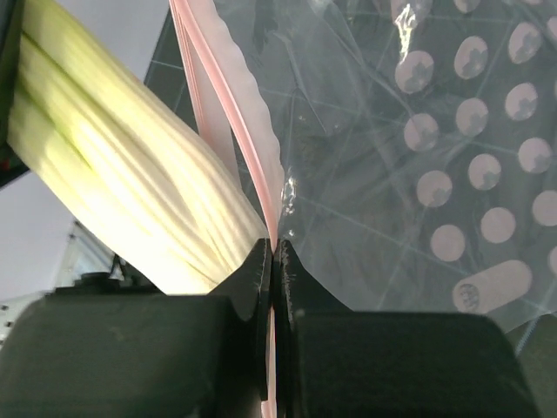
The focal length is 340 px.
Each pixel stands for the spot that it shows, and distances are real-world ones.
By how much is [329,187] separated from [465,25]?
0.186 meters

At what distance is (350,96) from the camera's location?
0.336 metres

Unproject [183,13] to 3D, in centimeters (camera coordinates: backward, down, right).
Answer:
(-12.2, -7.1, -3.5)

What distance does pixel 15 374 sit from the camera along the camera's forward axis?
0.030 metres

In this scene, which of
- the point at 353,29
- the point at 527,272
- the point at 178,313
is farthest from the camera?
the point at 353,29

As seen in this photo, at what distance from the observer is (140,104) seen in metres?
0.128

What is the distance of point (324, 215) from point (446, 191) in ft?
0.380

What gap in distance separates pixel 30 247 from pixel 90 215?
64.0 cm

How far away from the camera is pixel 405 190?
316 mm

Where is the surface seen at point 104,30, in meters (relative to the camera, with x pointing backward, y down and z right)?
(-0.572, -0.301, -0.298)

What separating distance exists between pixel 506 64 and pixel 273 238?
28.2 cm

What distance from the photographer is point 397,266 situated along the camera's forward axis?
317mm

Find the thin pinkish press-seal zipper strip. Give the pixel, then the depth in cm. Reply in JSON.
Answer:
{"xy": [248, 140], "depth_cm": 12.7}

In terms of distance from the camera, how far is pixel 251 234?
0.432 feet

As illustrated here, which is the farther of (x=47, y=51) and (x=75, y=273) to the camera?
(x=75, y=273)

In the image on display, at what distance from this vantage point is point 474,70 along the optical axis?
0.295m

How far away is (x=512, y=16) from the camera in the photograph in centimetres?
28.3

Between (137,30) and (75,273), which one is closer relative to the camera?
(137,30)
